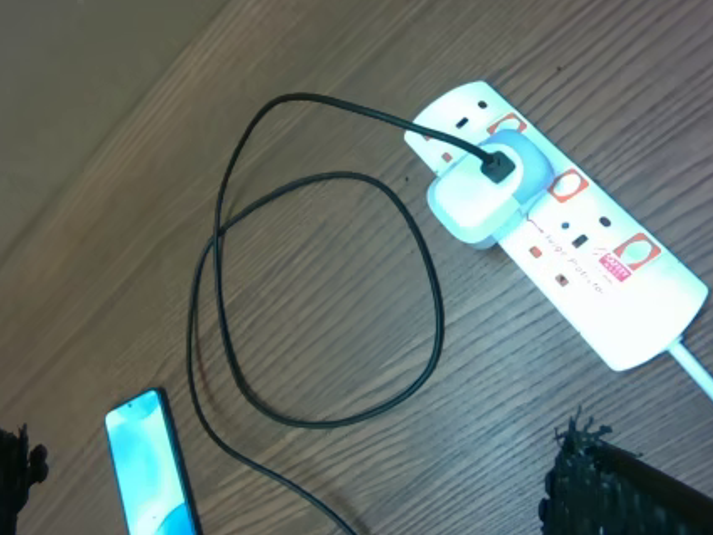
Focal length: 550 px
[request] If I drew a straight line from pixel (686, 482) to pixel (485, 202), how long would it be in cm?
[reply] 18.7cm
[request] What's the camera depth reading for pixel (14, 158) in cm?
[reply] 52.1cm
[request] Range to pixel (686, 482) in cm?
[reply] 31.9cm
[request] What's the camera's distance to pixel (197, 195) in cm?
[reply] 49.6cm
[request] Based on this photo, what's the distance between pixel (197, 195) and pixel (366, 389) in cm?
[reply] 24.1cm
